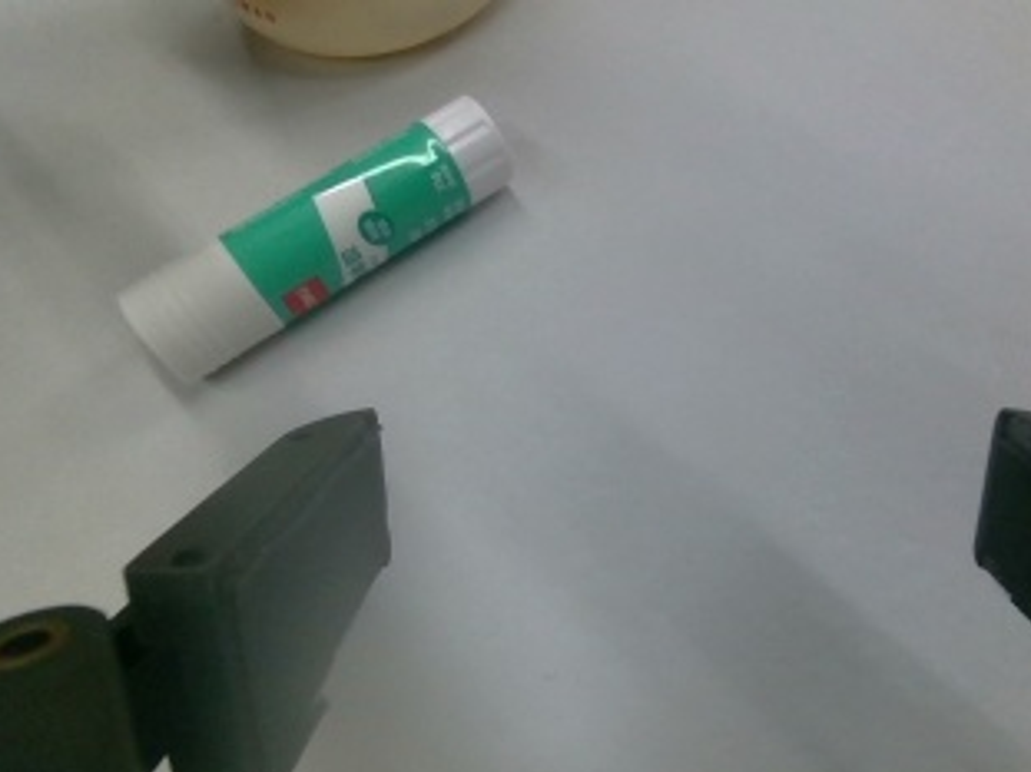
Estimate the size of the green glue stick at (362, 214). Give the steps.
Physical size ≈ 9.5 cm
Edges: (146, 344), (498, 133)
Size in pixels = sqrt((498 - 146)^2 + (344 - 133)^2) = 410 px
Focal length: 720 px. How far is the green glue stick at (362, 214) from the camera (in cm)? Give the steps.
Distance from the camera = focal length * physical size / size in pixels = 720 * 9.5 / 410 = 16.7 cm
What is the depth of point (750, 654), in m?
0.140
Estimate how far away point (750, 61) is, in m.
0.217
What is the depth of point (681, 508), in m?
0.155
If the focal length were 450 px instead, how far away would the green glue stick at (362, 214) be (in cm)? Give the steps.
Distance from the camera = focal length * physical size / size in pixels = 450 * 9.5 / 410 = 10.4 cm
